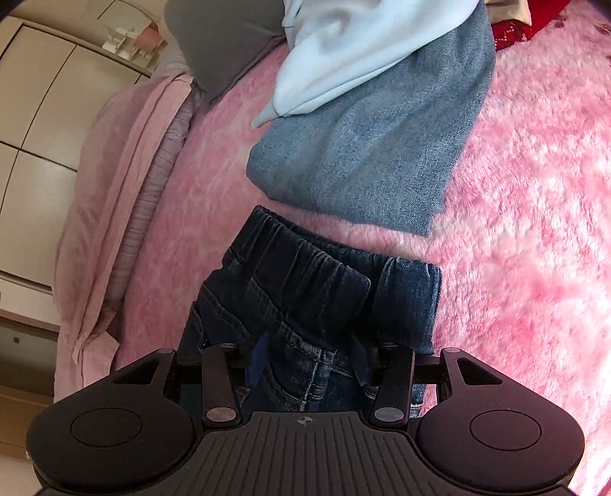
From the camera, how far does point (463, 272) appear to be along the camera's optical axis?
0.423ft

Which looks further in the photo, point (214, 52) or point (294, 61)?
point (214, 52)

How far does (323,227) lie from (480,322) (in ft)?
0.390

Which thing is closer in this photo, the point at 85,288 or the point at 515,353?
the point at 515,353

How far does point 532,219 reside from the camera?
0.108 metres

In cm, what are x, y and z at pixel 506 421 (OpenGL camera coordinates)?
(4.6, -3.6, -4.7)

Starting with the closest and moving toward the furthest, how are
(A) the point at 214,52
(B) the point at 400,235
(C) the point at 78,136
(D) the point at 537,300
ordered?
(D) the point at 537,300 → (B) the point at 400,235 → (A) the point at 214,52 → (C) the point at 78,136

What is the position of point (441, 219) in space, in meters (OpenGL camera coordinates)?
(0.073, 0.025, -0.142)

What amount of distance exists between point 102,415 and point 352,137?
18.9 centimetres

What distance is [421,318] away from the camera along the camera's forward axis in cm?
12.5

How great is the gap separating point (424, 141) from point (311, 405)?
6.15 inches

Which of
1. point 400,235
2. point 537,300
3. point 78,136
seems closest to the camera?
point 537,300

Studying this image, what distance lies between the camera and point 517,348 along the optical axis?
0.337 ft

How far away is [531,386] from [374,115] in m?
0.180

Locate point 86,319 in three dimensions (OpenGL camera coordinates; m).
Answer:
(-0.504, -0.125, -0.507)

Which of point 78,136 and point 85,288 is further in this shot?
point 78,136

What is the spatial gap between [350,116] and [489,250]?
0.125m

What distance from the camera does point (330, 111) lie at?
193 millimetres

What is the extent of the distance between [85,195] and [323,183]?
0.595m

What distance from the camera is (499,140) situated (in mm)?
122

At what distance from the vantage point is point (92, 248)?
501 mm

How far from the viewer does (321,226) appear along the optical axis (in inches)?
7.76

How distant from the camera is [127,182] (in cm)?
52.0
